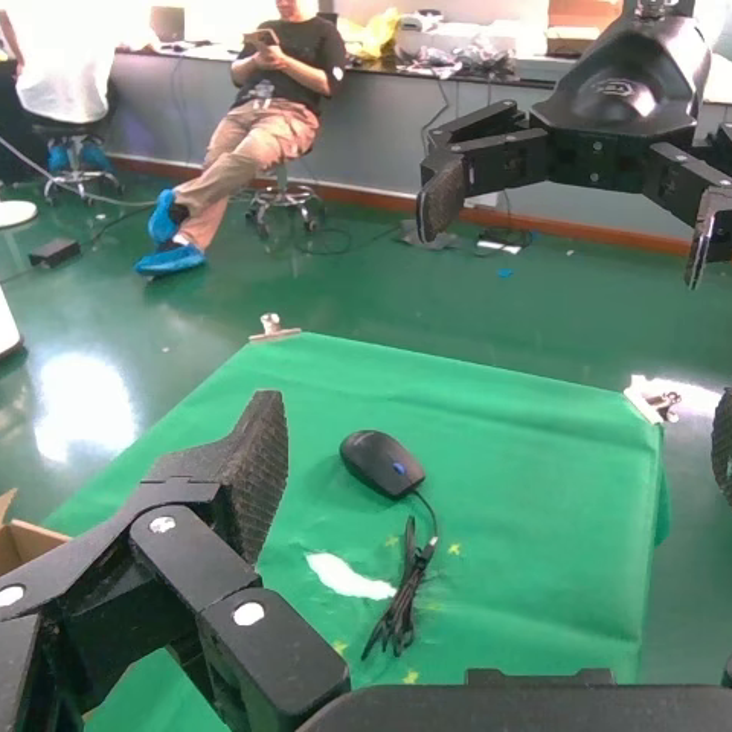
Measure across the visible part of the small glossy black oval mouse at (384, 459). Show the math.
Physical size ≈ 5.9 cm
Edge pixels: (363, 481), (401, 443)
Apparent size = √((401 − 363)² + (481 − 443)²) = 54 px
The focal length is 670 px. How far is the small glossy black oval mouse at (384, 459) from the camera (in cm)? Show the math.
Distance = focal length × physical size ÷ apparent size = 670 × 5.9 ÷ 54 = 73.2 cm
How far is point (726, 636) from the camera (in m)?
1.427
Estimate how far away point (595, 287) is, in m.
2.800
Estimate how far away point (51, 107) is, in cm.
323.2
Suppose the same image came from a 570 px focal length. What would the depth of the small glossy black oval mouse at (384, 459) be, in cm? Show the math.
Distance = focal length × physical size ÷ apparent size = 570 × 5.9 ÷ 54 = 62.3 cm
